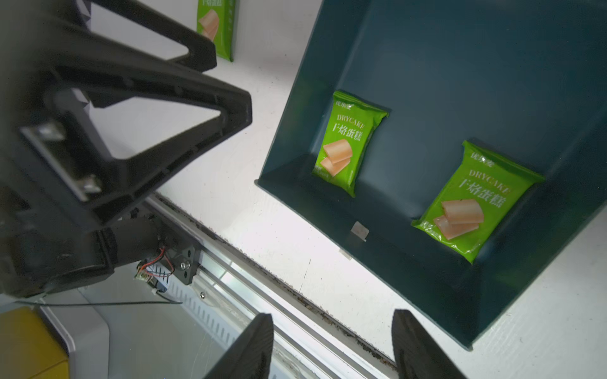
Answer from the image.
### Compare pixel (242, 23) with pixel (527, 307): which one is closer to the camera?
Pixel (527, 307).

### what is distance of pixel (255, 204) to the camera
No need to be exact. Say it as you would aloud.
Twenty-six centimetres.

### Tell me: pixel (496, 341) or pixel (486, 324), which is nearer the camera?
Pixel (486, 324).

### Could you estimate how far pixel (270, 178) is from the camera? No need to be exact. Say it as you would aloud.
Nineteen centimetres.

### I'm wondering how far pixel (527, 307) is from pixel (270, 178). No need to be exact. Say it as you would aloud.
Twenty-two centimetres.

### how far away is pixel (332, 148) from the camera in this shot
No need to be exact. Say it as you would aloud.
Twenty centimetres.

### What's the straight distance from pixel (332, 148) over to pixel (486, 324)? No need to be exact. Say it as you would aloud.
Sixteen centimetres.

